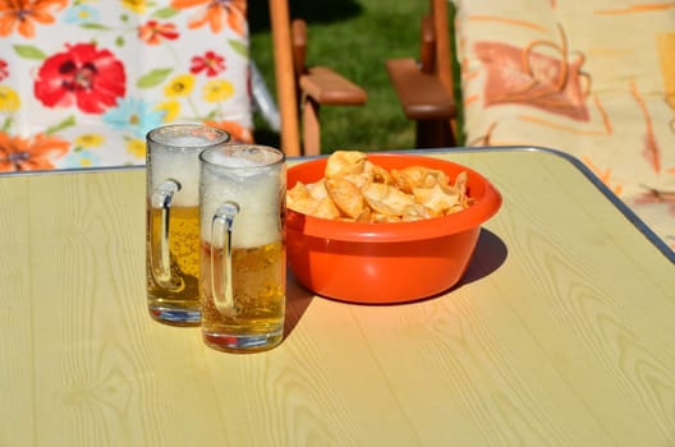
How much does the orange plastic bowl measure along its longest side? 0.18m
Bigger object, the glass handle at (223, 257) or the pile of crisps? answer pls the pile of crisps
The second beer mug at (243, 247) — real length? 0.16m
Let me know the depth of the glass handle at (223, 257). 1.43m
